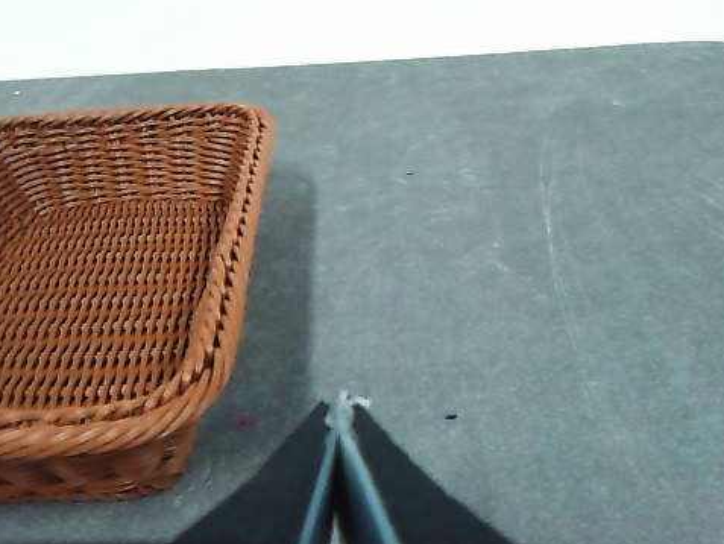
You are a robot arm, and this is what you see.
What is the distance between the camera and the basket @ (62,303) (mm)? 353 mm or so.
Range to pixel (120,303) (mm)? Depth: 353 mm.
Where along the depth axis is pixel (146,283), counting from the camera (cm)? The depth is 37.0 cm.
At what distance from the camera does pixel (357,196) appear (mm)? That's 468 mm.
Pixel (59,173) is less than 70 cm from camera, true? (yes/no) yes
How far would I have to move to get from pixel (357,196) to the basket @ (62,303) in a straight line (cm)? About 20.2 cm.
